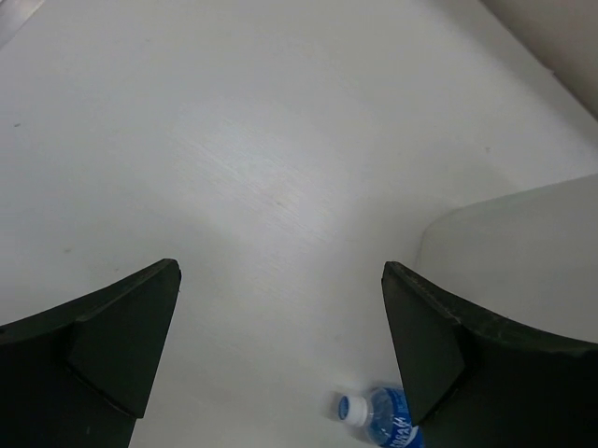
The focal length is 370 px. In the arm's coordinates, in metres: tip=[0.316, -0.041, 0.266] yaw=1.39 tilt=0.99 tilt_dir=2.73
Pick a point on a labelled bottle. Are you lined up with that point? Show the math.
Labelled bottle: pixel (380, 413)
Where the gripper would land if lowered vertically: (209, 257)
Gap right in the image ≈ 0.178 m
Gap up in the image ≈ -0.166 m
Image right, in the arm's axes = (cos(yaw), sin(yaw)) = (cos(1.39), sin(1.39)) = (0.180, 0.984)
Image up, in the arm's axes = (-sin(yaw), cos(yaw)) = (-0.984, 0.180)
Move = gap right * image right + gap up * image up = 0.178 * (0.180, 0.984) + (-0.166) * (-0.984, 0.180) = (0.195, 0.145) m
Target = tip + move = (0.316, -0.041) + (0.195, 0.145) = (0.511, 0.104) m
Distance to move = sqrt(0.195^2 + 0.145^2) = 0.243 m
Lined up (within 0.02 m)? 0.243 >= 0.02, so no
